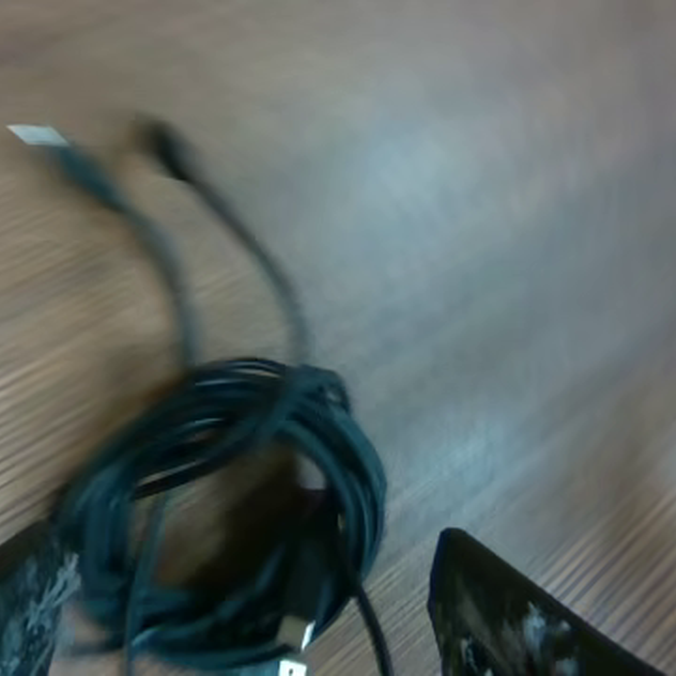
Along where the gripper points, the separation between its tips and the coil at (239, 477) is 7.6 centimetres.
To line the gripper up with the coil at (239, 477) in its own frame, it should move 0.4 centimetres to the left and 4.6 centimetres down.
